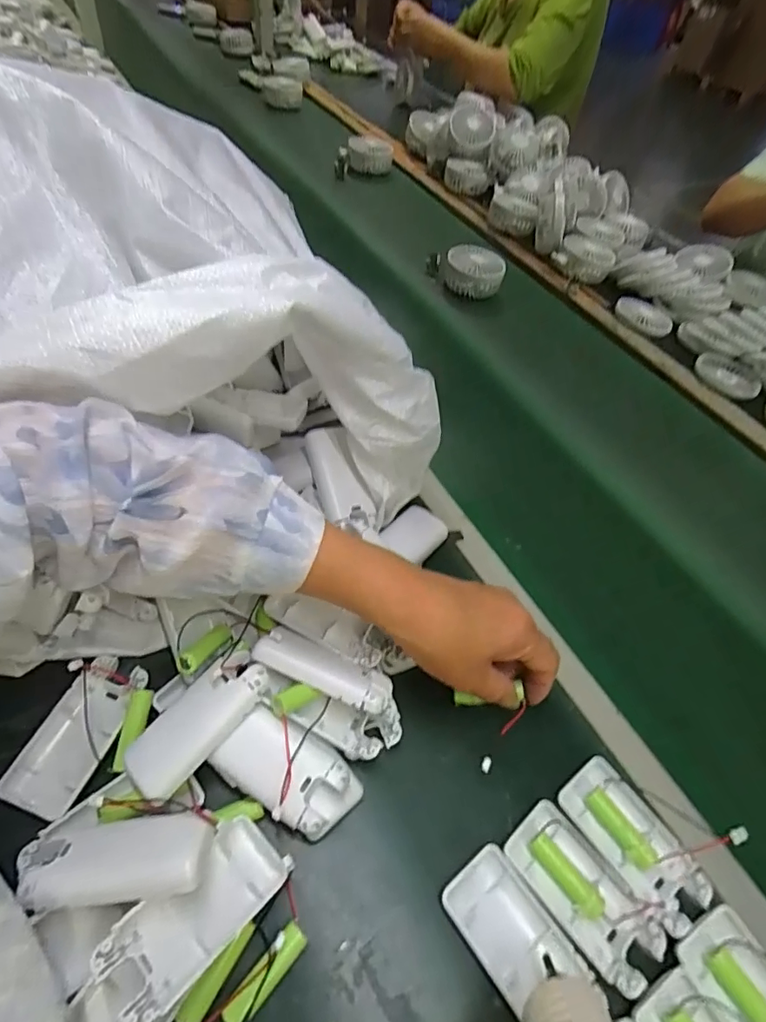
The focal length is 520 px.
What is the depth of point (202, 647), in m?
0.356
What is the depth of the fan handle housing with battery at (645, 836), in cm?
33.6
